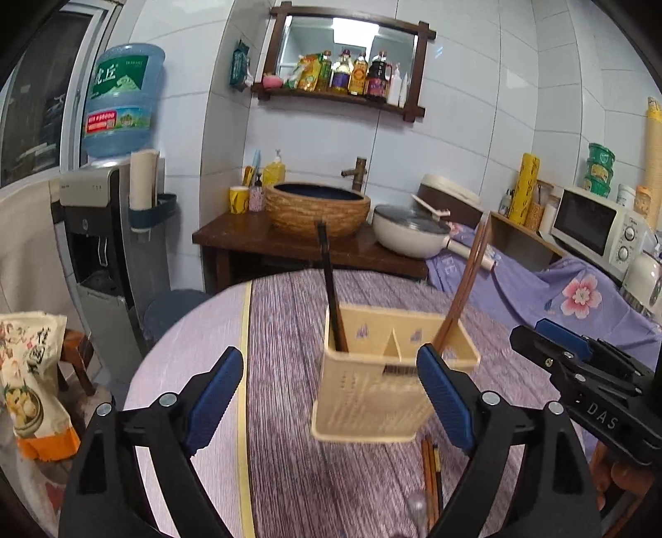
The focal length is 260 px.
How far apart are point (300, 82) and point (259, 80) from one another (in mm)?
220

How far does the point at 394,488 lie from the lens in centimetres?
20.4

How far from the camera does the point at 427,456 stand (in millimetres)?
238

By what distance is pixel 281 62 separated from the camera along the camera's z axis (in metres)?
0.848

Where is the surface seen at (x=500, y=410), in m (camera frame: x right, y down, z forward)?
(0.055, 0.043, 0.060)

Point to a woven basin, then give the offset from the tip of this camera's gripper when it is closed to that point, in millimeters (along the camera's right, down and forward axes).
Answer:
[318, 207], offset (-36, -249, 612)

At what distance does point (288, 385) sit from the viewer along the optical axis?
0.325m

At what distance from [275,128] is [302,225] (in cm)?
58.6

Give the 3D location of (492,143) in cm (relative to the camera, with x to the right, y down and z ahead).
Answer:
(83.2, -69.3, 97.0)

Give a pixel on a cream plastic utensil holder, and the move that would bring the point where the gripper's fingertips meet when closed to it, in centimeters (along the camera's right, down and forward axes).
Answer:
(368, 385), offset (3.2, 5.6, 7.0)

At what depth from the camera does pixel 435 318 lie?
251 millimetres

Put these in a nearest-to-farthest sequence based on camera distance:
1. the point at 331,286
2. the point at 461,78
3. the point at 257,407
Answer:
the point at 331,286
the point at 257,407
the point at 461,78

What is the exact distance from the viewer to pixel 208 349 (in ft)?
1.139

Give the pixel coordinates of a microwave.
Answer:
(600, 227)

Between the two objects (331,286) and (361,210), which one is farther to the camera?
(361,210)

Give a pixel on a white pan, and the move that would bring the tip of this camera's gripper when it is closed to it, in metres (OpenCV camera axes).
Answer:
(409, 231), offset (0.245, -0.179, 0.621)

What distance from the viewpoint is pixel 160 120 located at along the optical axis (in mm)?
612

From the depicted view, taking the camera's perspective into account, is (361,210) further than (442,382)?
Yes

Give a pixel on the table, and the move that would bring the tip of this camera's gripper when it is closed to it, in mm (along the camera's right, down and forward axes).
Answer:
(289, 331), offset (-70, 55, 294)

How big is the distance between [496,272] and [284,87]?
1.094m

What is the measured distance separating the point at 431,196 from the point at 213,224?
2.778ft

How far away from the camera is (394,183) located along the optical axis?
111.0 cm

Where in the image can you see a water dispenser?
(99, 231)
